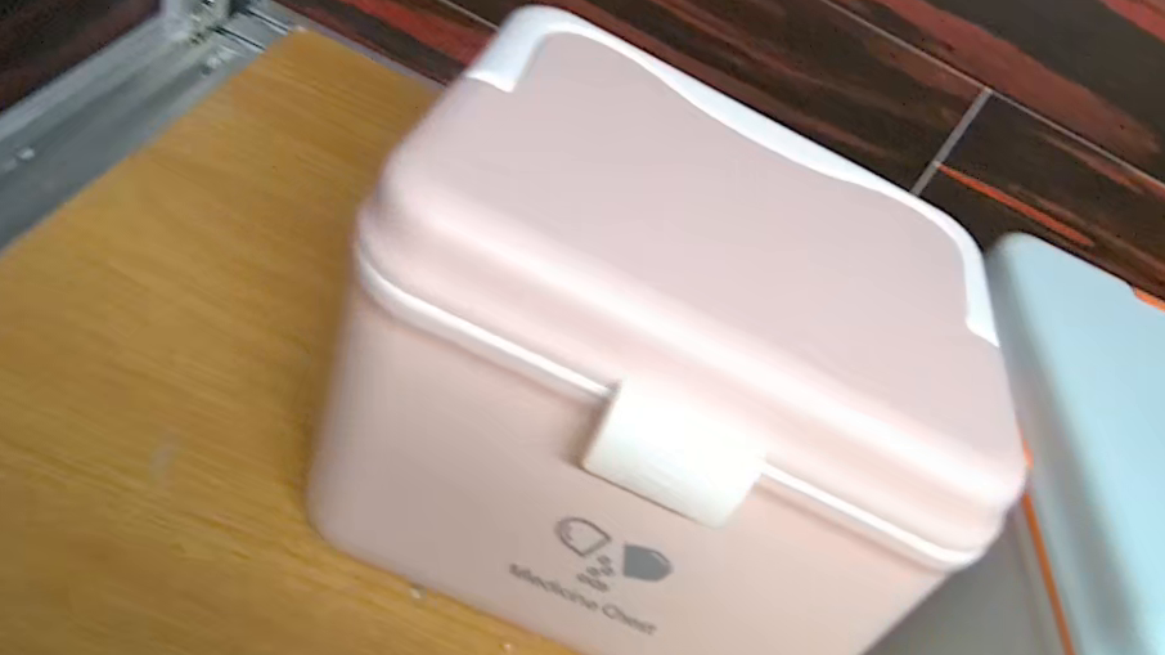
Along the camera's viewing axis, the white latch at <664, 448> is 0.246 metres out.
At full length, the white latch at <664, 448> measures close to 0.047 metres.
From the image, the width of the white latch at <664, 448> is estimated at 0.031 metres.
